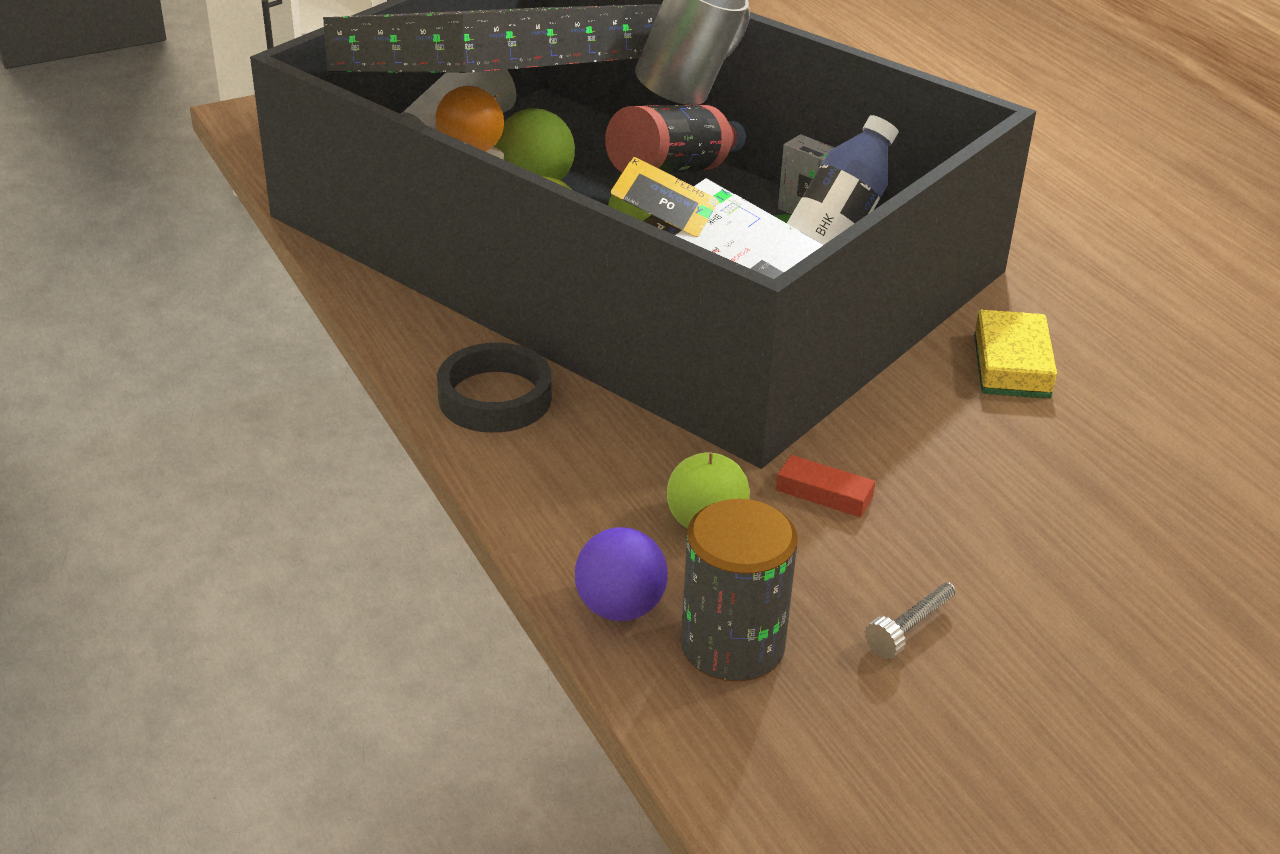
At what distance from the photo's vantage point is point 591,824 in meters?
1.92

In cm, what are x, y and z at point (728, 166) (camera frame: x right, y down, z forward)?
(9.3, -27.4, 170.4)

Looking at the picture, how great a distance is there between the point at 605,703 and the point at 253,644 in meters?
1.15

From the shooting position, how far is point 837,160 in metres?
1.44

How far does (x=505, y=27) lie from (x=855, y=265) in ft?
1.26

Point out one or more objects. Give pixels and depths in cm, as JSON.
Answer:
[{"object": "bottle", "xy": [672, 137], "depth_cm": 149.3}, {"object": "can", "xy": [737, 589], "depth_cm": 106.6}]

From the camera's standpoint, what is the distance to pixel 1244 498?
4.258ft

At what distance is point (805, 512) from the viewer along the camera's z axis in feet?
4.17

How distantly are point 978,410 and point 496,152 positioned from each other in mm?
515

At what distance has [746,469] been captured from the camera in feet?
4.30

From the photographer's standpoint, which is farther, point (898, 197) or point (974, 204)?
point (974, 204)

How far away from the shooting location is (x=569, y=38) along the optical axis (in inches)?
58.34

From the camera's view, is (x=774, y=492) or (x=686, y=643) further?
(x=774, y=492)

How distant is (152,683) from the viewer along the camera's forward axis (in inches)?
81.97

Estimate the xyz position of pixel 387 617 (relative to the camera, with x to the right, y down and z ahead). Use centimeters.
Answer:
(-34.1, 25.7, 218.8)

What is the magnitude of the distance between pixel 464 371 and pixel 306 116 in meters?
0.30

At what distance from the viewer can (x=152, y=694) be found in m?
2.07

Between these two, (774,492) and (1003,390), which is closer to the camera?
(774,492)
